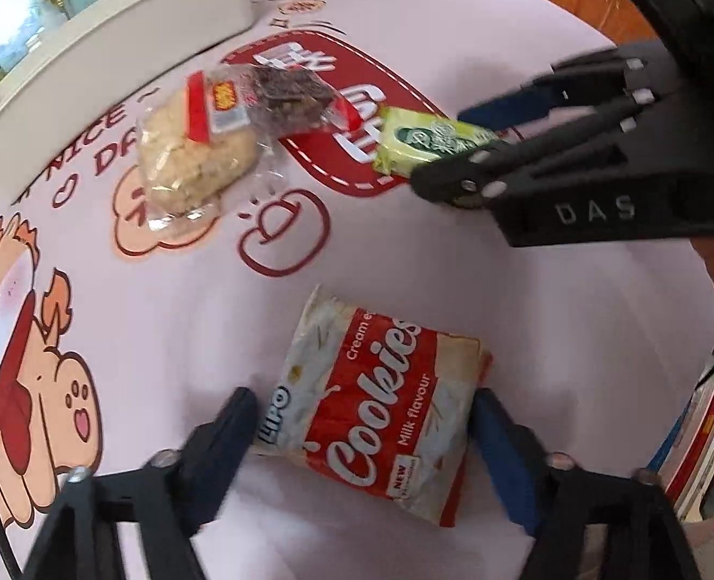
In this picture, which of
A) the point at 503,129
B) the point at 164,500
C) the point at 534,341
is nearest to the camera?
the point at 164,500

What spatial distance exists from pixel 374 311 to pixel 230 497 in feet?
0.32

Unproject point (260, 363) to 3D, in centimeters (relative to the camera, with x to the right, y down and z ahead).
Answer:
(-3.8, 2.9, 12.5)

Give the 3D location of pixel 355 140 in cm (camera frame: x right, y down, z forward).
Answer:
(-0.1, -8.1, 16.8)

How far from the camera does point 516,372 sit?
122 mm

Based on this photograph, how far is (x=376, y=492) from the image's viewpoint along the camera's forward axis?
0.302ft

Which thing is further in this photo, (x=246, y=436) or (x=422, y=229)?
(x=422, y=229)

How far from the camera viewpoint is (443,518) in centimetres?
9.4

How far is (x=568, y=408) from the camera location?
116 millimetres

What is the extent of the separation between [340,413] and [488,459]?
0.05 meters

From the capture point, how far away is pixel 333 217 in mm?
149

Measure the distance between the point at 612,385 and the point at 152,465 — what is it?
0.18 meters

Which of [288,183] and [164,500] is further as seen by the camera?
[288,183]

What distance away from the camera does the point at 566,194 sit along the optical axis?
6.3cm

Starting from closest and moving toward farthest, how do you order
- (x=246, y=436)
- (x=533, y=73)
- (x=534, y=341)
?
(x=246, y=436) → (x=534, y=341) → (x=533, y=73)

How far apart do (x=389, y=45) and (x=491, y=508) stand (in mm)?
303

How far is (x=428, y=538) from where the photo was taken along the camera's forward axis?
0.10 metres

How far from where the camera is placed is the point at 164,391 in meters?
0.12

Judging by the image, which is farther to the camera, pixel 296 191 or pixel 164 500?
pixel 296 191

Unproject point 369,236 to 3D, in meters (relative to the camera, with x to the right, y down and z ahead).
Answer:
(0.006, -0.023, 0.145)

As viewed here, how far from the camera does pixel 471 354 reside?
0.11 meters

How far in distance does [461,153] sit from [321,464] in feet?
0.39

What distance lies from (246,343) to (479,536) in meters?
0.12
